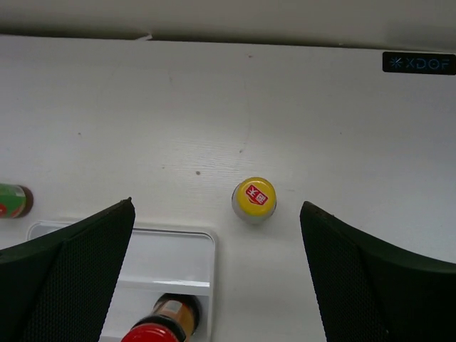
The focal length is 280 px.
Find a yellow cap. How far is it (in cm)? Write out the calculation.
Position in the image: (255, 194)
Edge pixels: (236, 197), (275, 197)
Span in pixels = 275 - 236 = 39 px
Real span ≈ 3.3 cm
Distance from the camera = focal length * real span / span in pixels = 280 * 3.3 / 39 = 23.7 cm
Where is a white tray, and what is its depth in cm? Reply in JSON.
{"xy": [168, 258], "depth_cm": 41.3}
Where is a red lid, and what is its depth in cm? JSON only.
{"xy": [149, 331], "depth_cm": 27.4}
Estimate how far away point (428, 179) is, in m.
0.41
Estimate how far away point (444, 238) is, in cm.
39.5
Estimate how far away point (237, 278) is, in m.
0.41
